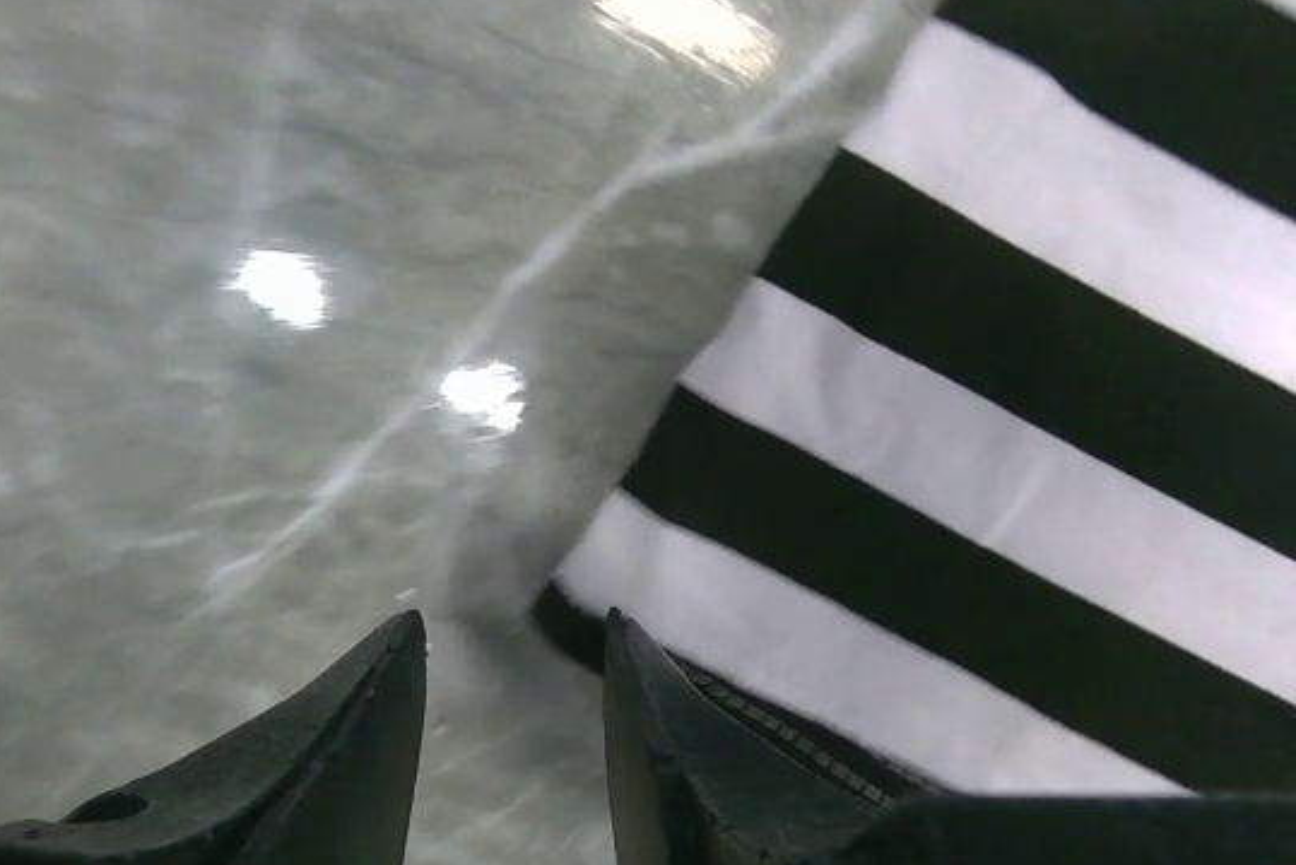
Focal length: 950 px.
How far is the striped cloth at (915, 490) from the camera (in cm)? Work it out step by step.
Actual size ≈ 11.2 cm
Edge pixels: (915, 42), (915, 767)
Size in the image = 767 − 42 = 725 px
Depth = focal length × actual size / size in the image = 950 × 11.2 / 725 = 14.7 cm
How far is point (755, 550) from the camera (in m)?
0.15
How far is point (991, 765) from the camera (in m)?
0.16
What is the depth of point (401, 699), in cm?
13.0
